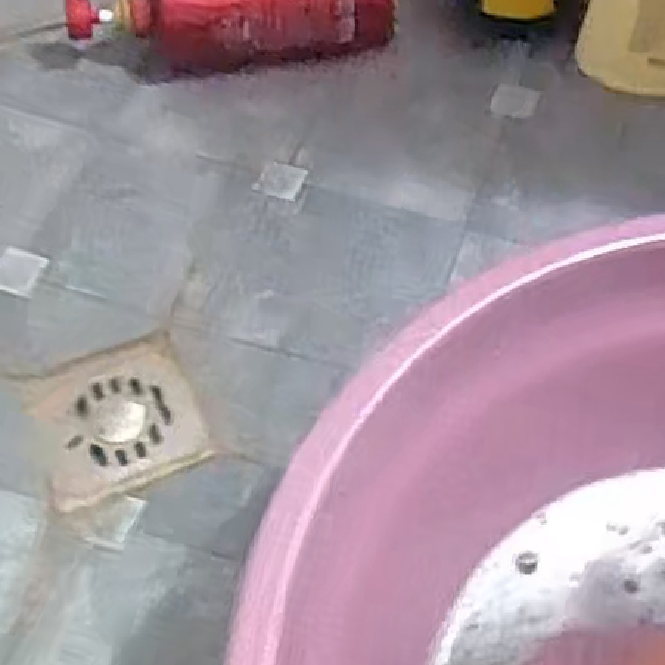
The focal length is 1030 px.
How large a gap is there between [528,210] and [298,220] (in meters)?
0.169

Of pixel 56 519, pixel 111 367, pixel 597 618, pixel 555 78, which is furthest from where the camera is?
pixel 555 78

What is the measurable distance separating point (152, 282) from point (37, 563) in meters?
0.206

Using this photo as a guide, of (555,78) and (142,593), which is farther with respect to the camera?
(555,78)

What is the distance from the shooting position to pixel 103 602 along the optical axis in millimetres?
589

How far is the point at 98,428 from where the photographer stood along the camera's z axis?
66.9 cm

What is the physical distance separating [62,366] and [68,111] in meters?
0.239

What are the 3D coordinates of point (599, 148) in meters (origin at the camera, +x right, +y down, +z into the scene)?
(0.211, -0.145, 0.801)

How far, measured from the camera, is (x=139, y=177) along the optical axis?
77.7 cm

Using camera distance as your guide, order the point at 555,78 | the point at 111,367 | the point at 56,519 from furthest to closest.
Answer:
the point at 555,78 > the point at 111,367 > the point at 56,519

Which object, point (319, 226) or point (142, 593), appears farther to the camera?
point (319, 226)

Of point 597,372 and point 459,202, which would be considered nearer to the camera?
point 597,372

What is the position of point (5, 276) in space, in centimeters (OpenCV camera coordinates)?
(-22.8, -4.0, 73.0)

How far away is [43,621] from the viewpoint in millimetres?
586

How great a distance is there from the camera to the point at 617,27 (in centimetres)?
77.5

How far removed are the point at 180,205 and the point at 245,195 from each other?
0.048 metres

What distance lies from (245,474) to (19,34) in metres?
0.462

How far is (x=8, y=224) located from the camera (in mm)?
754

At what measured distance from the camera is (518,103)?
2.715 feet

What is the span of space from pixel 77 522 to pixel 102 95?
367mm

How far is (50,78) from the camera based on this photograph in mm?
848

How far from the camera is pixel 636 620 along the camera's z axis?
55.0 centimetres

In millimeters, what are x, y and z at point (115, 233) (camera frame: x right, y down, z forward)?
(-156, -71, 746)
